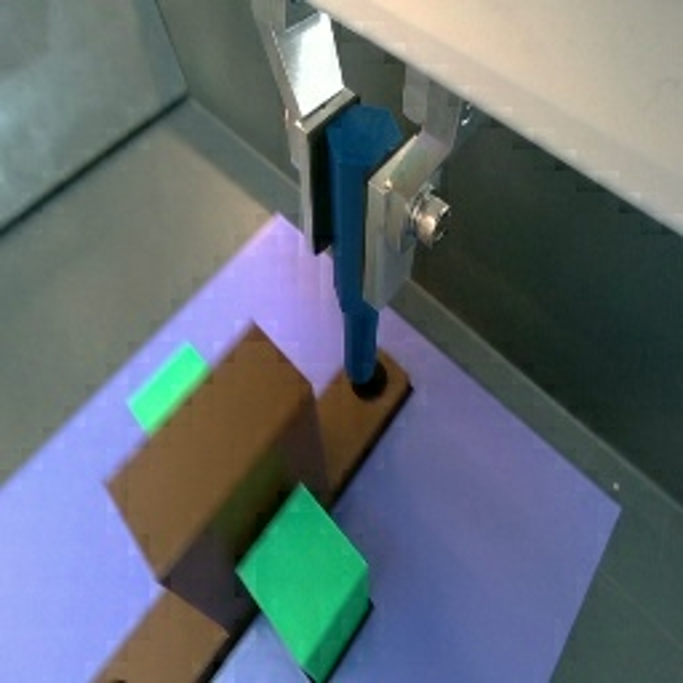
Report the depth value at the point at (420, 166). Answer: Around 4.3 inches
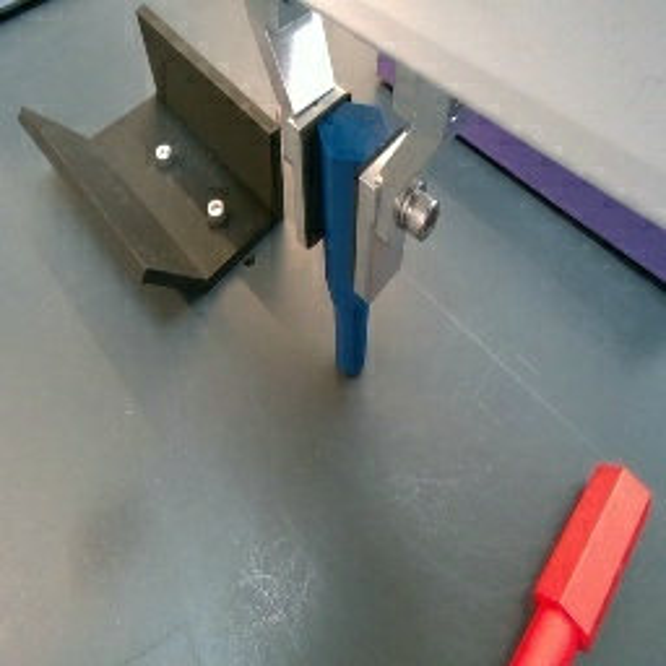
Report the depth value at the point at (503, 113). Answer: Around 2.7 inches
